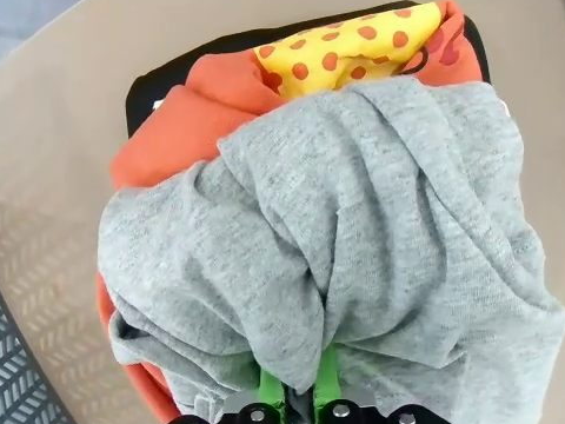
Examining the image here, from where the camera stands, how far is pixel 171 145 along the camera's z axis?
0.140m

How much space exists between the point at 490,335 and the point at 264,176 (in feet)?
0.267

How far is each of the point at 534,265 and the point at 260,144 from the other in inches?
3.43

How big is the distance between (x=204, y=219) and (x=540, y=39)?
29.0 centimetres

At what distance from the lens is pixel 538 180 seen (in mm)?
275

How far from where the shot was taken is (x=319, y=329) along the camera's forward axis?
11.3 cm

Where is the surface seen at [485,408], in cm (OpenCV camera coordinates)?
(7.2, 7.0, 12.9)

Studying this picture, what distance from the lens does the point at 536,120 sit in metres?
0.268

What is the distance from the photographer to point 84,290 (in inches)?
12.01

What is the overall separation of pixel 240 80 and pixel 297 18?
157mm

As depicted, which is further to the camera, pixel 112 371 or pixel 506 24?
pixel 112 371

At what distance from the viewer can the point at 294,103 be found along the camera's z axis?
0.114 m

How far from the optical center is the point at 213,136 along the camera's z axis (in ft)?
0.451

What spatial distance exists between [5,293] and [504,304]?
1.209 ft

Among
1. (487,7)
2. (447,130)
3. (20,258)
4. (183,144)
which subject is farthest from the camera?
(20,258)

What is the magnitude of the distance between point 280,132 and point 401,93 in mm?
34

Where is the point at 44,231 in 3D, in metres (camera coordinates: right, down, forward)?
(-0.188, 0.014, 0.300)

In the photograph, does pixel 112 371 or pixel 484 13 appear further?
pixel 112 371

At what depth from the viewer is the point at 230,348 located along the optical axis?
0.118 metres

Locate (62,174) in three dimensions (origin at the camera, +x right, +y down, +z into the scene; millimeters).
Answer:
(-166, -29, 293)

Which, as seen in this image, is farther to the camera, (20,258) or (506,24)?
(20,258)

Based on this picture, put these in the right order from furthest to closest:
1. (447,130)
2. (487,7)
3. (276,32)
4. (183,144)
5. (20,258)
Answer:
1. (20,258)
2. (487,7)
3. (276,32)
4. (183,144)
5. (447,130)

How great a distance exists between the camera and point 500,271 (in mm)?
105
